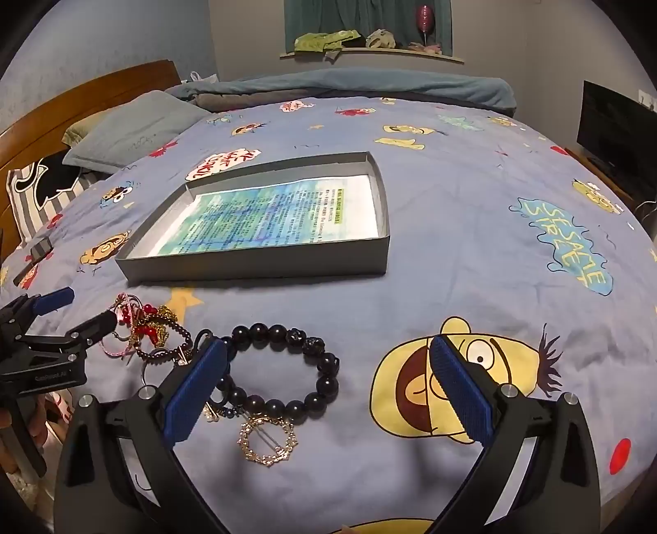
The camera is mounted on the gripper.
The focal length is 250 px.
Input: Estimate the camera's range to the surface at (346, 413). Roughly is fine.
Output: 14 cm
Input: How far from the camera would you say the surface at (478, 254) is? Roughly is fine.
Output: 20 cm
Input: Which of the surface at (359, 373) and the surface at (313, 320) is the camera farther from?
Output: the surface at (313, 320)
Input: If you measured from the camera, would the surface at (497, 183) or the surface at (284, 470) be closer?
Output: the surface at (284, 470)
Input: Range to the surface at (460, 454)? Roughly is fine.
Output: 11 cm
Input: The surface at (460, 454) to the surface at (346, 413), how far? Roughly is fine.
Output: 8 cm
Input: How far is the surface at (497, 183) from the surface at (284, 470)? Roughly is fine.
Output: 42 cm
